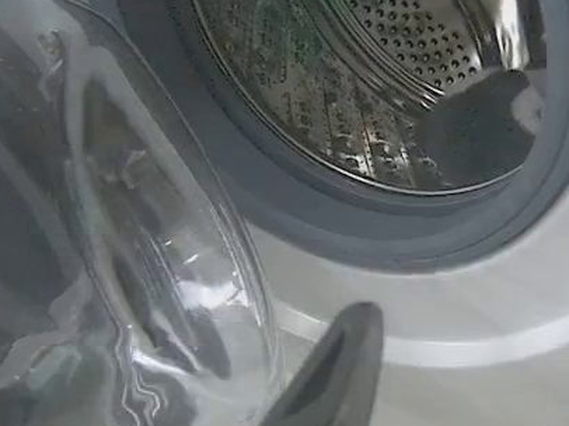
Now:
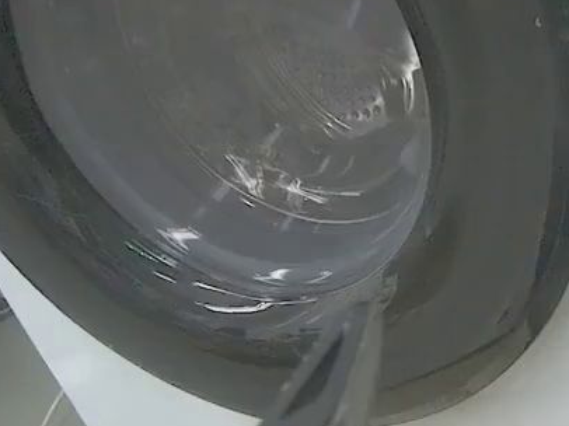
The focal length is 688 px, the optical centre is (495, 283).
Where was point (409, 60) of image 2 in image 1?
[505, 2]
